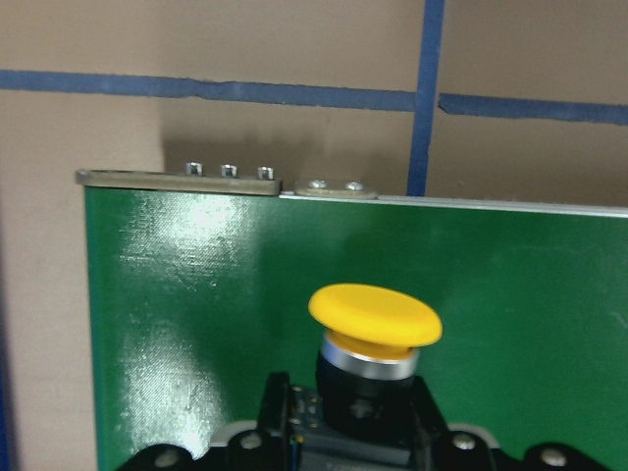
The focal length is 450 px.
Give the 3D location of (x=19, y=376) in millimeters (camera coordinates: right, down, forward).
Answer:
(-178, 83, 271)

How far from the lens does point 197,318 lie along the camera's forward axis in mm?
193

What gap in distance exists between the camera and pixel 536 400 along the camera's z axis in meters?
0.20

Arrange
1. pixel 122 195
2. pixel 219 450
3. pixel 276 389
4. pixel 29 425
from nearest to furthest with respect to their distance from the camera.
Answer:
pixel 219 450 → pixel 276 389 → pixel 122 195 → pixel 29 425

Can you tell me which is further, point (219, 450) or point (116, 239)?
point (116, 239)

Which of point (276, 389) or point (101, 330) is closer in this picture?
point (276, 389)

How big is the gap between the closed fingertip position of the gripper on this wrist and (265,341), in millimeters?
50

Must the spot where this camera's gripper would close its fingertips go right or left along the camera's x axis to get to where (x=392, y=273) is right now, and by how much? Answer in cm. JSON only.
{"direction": "right", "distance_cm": 1.9}

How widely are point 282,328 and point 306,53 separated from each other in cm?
14.1

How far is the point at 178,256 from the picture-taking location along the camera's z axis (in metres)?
0.19

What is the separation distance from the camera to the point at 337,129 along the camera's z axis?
243mm

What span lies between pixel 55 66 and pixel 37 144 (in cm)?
4.3

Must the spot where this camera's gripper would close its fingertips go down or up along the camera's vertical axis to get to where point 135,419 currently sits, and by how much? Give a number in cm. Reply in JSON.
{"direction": "down", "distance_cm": 2.3}

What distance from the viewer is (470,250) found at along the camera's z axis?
18.7 cm

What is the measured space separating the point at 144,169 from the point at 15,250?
0.09 m

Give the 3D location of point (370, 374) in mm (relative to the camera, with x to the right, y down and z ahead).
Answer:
(15, 37, 124)

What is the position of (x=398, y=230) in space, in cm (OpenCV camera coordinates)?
(3.4, -0.3, 18.6)

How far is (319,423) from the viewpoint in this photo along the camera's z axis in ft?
0.41

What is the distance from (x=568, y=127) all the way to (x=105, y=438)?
0.28 m

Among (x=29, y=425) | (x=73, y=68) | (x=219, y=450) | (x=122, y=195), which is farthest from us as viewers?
(x=29, y=425)

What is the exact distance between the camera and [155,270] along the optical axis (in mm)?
189

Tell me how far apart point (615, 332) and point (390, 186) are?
0.407ft

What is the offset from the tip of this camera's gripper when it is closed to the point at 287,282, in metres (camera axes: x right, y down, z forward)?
(-0.024, -0.039, 0.030)

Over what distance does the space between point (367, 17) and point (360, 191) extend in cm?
10.5

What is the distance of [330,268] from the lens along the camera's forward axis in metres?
0.19

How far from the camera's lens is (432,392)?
0.20m

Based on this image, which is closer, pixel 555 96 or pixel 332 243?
pixel 332 243
